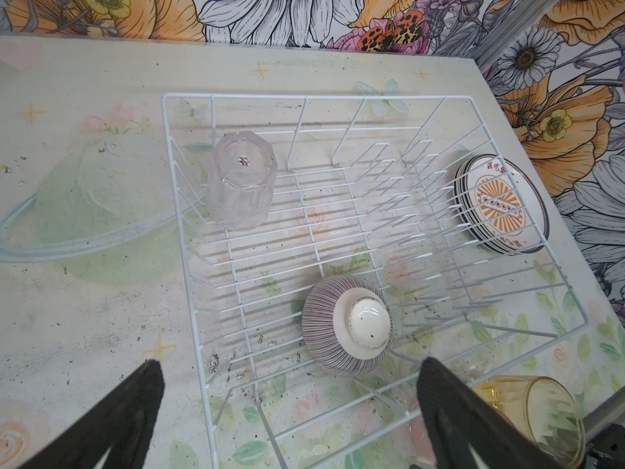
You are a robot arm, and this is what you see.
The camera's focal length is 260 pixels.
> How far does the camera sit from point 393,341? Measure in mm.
382 mm.
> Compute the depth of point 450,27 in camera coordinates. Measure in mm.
616 mm.
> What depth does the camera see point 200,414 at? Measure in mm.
278 mm.
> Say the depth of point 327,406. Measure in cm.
32.7 cm.
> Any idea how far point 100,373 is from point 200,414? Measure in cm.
10.9 cm.
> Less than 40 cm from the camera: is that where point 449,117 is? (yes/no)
No.
